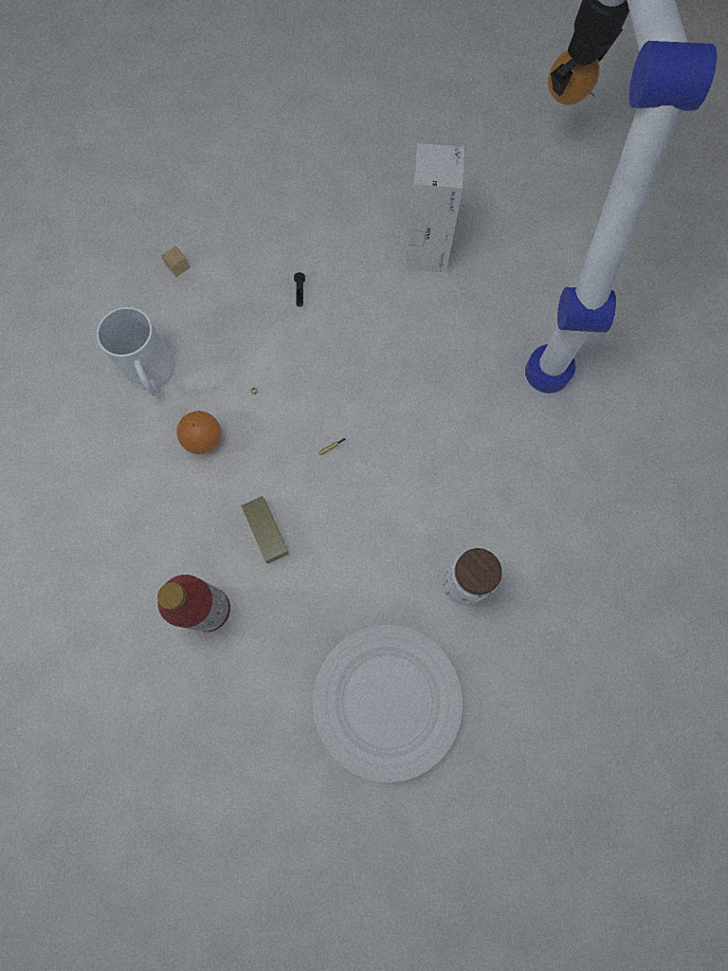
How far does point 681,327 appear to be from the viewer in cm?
103.3

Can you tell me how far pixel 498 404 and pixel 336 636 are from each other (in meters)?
0.43

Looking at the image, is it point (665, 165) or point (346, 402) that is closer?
point (346, 402)

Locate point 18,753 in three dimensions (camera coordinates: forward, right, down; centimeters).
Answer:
(86.4, -46.8, 36.3)

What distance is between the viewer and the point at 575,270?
1.06 meters

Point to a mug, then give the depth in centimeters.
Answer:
[130, 337], 98.7 centimeters

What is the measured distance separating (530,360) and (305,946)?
33.80 inches

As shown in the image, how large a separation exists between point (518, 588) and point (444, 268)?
53.2cm

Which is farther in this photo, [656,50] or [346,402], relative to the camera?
[346,402]

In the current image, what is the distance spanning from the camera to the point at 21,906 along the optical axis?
2.671ft

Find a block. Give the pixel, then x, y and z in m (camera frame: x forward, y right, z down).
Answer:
[264,529], at (0.921, -0.143, 0.064)

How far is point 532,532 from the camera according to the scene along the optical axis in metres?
0.94

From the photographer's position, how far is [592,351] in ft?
3.35

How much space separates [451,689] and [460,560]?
196mm

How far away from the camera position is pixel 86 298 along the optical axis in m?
1.06

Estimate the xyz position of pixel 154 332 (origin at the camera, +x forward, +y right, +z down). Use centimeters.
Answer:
(92.5, -30.3, -22.2)

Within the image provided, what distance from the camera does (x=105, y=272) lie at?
1.07 meters

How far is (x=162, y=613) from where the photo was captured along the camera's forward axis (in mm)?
781

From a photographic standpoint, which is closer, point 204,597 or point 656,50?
point 656,50
